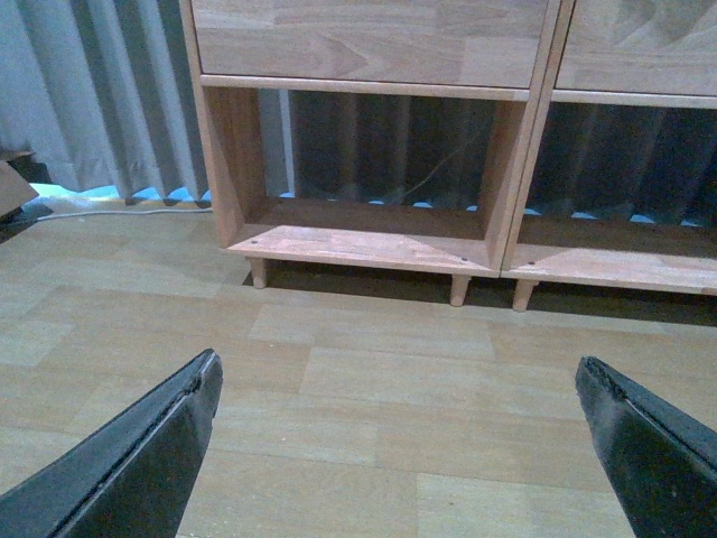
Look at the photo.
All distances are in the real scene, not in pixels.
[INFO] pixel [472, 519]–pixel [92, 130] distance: 1361 mm.
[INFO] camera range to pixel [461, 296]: 1007 mm.
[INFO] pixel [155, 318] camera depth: 962 mm.
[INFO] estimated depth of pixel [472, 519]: 606 mm.
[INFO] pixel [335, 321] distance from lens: 973 mm.
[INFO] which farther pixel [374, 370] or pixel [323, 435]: Pixel [374, 370].
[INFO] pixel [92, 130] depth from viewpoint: 1273 mm.
